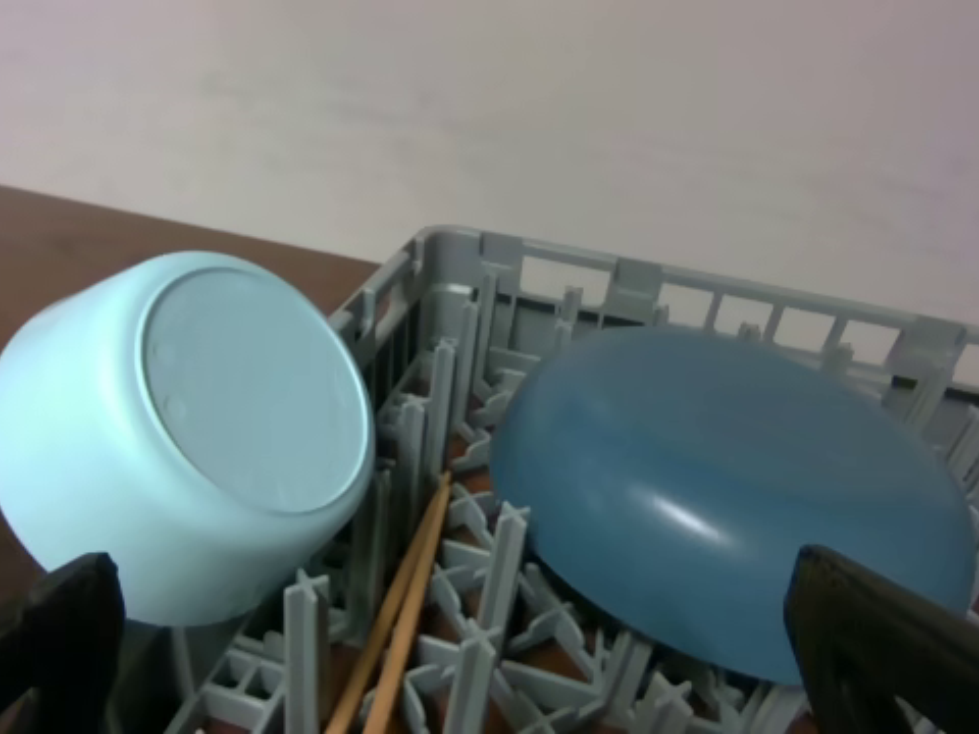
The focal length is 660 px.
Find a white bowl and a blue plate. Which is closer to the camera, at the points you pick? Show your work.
White bowl: at (178, 437), depth ~ 16.8 cm
Blue plate: at (694, 457), depth ~ 23.7 cm
Comparison: 16.8 < 23.7
Answer: white bowl
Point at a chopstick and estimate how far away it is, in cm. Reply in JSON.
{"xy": [431, 522], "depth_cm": 32.2}
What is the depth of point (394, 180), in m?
0.613
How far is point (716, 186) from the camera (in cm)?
54.0
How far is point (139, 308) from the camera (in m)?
0.176
